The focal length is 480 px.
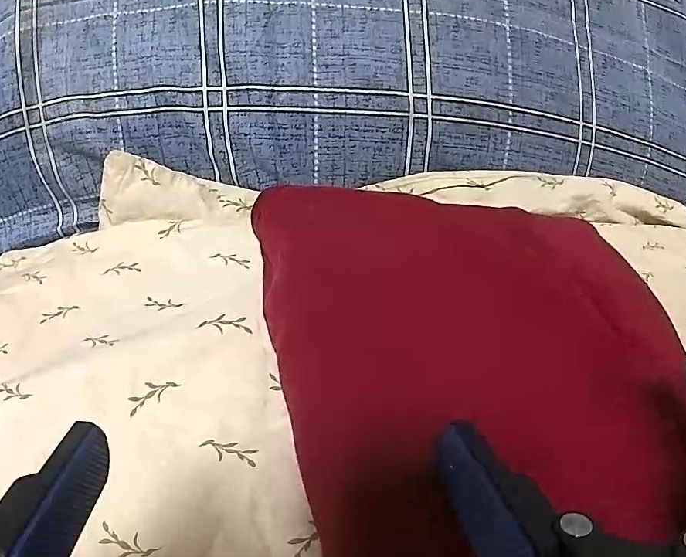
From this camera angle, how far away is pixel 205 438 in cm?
18.2

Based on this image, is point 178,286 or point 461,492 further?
point 178,286

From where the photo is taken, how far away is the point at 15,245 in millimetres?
330

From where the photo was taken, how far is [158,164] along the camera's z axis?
0.331 m

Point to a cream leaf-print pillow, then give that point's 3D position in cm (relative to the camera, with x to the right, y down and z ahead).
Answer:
(142,365), at (-9.6, 4.2, 21.1)

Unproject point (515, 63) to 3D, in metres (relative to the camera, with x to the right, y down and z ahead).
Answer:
(0.144, -0.171, 0.339)

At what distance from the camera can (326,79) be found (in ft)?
1.069

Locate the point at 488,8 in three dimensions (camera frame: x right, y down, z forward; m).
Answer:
(0.123, -0.214, 0.325)

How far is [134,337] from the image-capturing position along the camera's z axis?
22.6 cm

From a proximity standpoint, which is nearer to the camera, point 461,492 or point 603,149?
point 461,492

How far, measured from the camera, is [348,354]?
0.152 meters

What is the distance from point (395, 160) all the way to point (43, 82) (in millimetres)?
282

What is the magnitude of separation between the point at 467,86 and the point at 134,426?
0.323 m

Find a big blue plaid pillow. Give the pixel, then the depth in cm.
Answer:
(297, 25), 31.4 cm

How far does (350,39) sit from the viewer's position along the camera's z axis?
1.055 ft

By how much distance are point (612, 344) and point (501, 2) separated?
11.57 inches

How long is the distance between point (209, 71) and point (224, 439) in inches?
10.14

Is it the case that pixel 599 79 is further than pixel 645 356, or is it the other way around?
pixel 599 79

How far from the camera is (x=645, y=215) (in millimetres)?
385

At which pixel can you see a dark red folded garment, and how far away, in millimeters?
(466, 380), 147 millimeters
